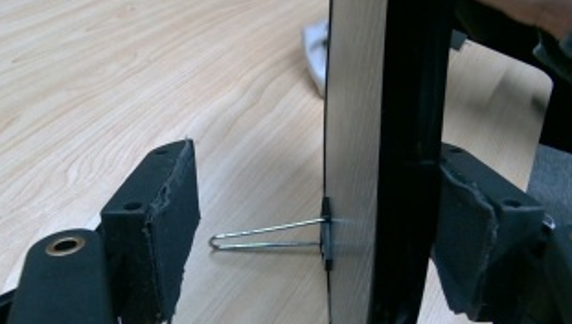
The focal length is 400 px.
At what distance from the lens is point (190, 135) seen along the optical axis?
1.015ft

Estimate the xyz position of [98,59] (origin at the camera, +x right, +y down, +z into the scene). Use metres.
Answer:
(-0.169, -0.092, 0.357)

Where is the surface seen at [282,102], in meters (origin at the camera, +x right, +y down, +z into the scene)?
(-0.004, -0.053, 0.356)

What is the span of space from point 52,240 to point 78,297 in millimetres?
19

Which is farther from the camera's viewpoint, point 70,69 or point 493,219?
point 70,69

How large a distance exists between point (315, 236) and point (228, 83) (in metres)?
0.171

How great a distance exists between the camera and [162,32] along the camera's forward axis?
15.91 inches

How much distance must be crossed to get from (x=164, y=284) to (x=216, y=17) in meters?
0.407

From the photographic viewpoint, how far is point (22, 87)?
1.042 feet

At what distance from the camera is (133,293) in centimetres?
7.9

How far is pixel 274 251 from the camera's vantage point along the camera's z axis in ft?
0.822

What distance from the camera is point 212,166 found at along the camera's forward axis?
291 mm

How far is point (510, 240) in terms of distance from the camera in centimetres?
7.4

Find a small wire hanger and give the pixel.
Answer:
(263, 234)

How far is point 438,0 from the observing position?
0.070 meters

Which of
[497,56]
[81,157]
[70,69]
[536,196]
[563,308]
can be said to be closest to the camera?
[563,308]

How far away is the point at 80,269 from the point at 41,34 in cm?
38.7

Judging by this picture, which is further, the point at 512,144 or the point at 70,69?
the point at 512,144
